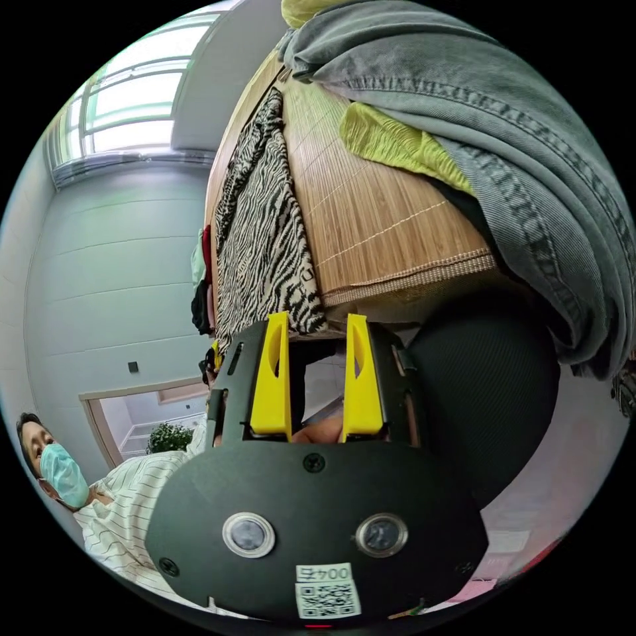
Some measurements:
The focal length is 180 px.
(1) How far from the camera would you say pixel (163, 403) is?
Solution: 293.7 centimeters
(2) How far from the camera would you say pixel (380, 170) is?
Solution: 10.4 centimeters
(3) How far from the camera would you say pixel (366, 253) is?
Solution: 12.8 centimeters
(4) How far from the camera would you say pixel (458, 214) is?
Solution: 7.2 centimeters
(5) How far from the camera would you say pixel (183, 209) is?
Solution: 133.7 centimeters
